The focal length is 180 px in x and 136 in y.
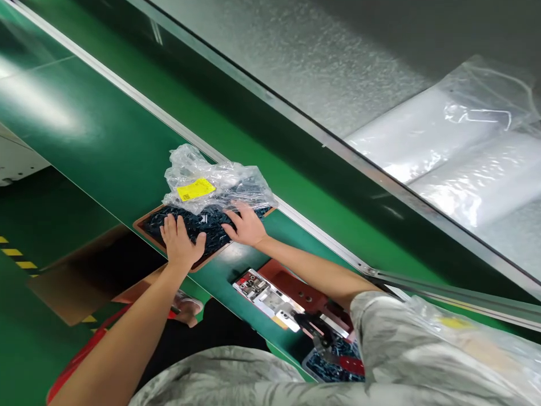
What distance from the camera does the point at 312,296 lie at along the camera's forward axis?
403 millimetres

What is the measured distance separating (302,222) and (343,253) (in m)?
0.21

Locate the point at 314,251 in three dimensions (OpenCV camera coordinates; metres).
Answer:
(0.147, 0.225, 0.666)

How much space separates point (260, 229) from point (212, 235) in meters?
0.13

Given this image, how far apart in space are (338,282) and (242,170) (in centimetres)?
38.2

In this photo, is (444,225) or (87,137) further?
(87,137)

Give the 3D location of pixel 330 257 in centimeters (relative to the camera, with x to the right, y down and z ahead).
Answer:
(20.1, 25.2, 68.4)

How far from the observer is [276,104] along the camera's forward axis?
313 mm

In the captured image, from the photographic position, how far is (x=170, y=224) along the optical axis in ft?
1.39

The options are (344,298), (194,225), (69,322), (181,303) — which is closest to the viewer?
(344,298)

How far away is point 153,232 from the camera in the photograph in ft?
1.49

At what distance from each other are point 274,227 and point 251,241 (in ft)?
0.60

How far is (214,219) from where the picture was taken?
45.1 cm

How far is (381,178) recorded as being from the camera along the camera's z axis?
34.1 cm

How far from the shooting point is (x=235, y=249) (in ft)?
1.85

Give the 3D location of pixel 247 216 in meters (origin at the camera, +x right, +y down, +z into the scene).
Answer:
(-0.059, 0.044, 0.445)

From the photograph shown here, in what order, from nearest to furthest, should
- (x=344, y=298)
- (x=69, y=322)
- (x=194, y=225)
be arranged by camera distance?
(x=344, y=298) < (x=194, y=225) < (x=69, y=322)

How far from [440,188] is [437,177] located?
25mm

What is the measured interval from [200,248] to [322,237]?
1.399 ft

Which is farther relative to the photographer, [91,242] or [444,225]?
[91,242]

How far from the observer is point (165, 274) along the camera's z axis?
0.36 metres

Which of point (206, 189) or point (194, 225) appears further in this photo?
point (194, 225)

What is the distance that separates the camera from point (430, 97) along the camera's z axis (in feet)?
1.01
